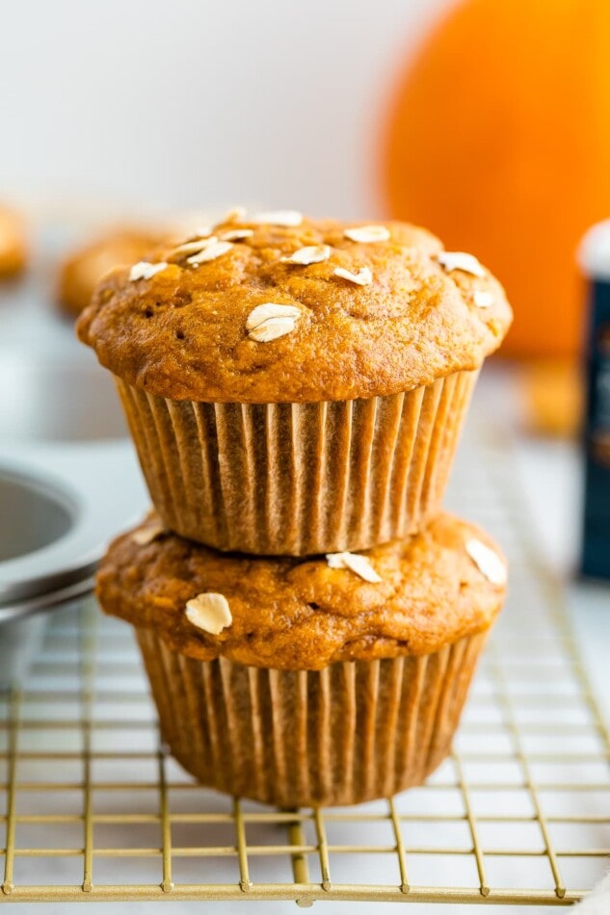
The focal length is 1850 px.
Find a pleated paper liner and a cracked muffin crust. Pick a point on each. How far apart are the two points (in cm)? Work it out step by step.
Pleated paper liner: pixel (299, 467), depth ≈ 33.0 cm
Cracked muffin crust: pixel (316, 326), depth ≈ 31.9 cm
Difference across the image ≈ 2.4 cm
Depth difference = 33.0 − 31.9 = 1.1 cm
Total distance = √(difference across the image² + depth difference²) = √(2.4² + 1.1²) = 2.6 cm
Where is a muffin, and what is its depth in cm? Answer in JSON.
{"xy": [297, 377], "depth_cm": 31.5}
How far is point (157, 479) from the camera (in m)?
0.347
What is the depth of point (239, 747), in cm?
35.0
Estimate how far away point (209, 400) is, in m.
0.318
